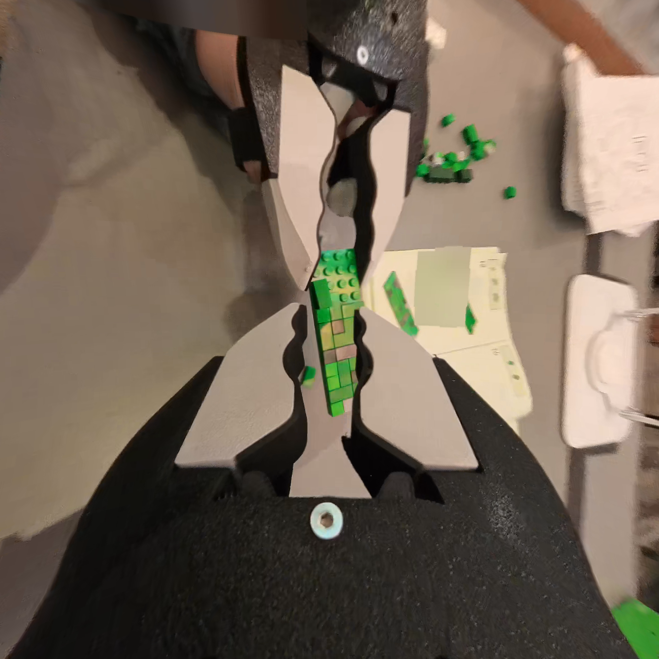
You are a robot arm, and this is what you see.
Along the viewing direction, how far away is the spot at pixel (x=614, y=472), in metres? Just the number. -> 0.405
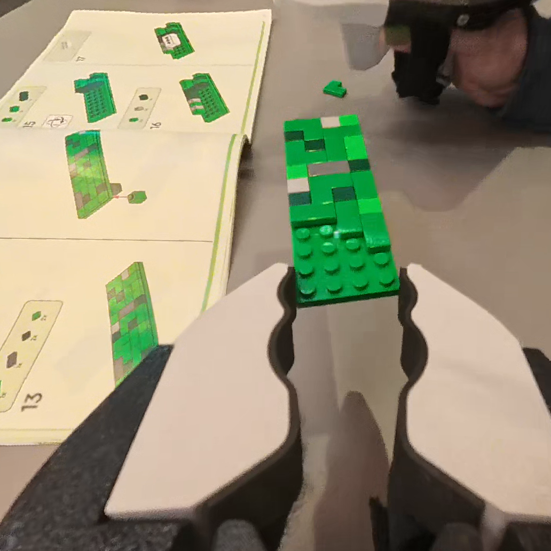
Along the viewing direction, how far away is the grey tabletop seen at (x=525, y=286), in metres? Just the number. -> 0.196
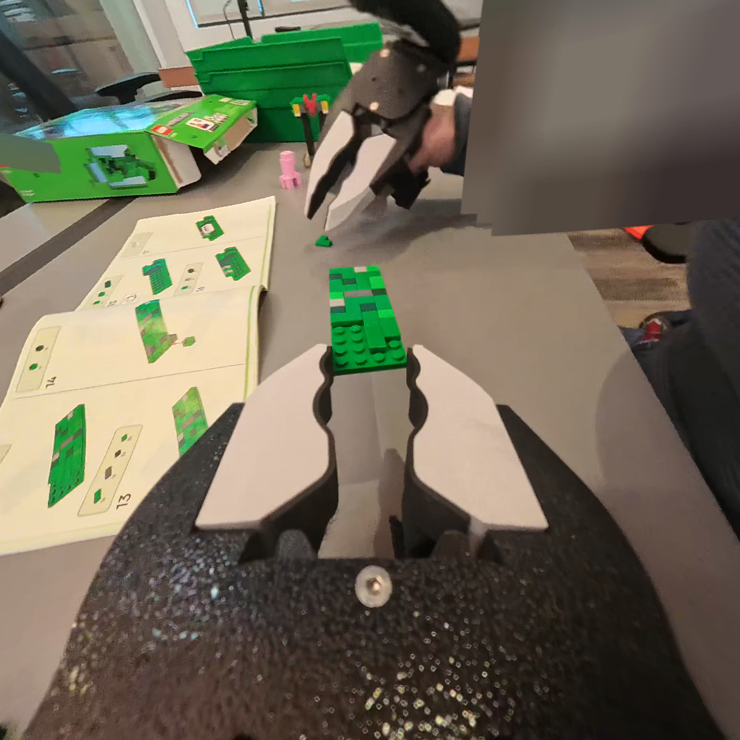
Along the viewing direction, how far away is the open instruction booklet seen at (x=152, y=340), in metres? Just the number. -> 0.235
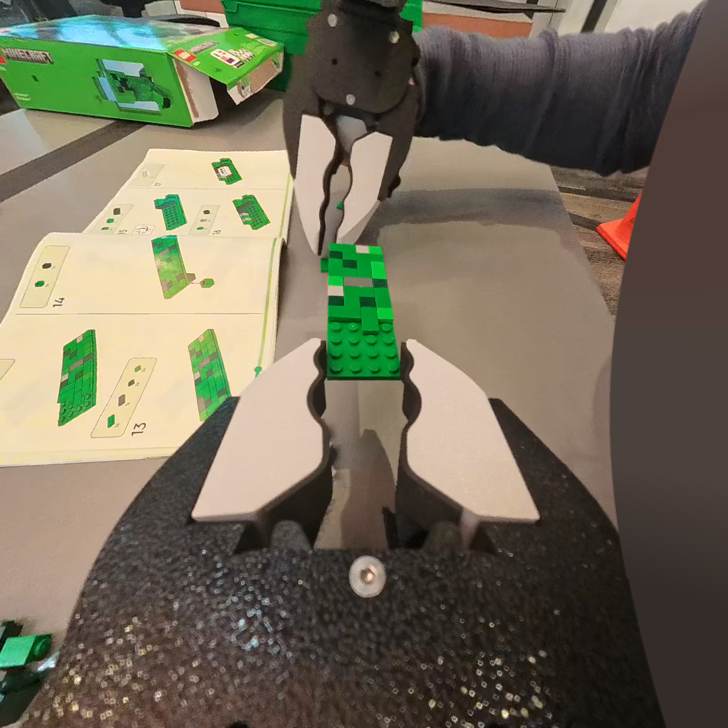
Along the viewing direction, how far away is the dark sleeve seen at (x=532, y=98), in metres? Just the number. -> 0.261
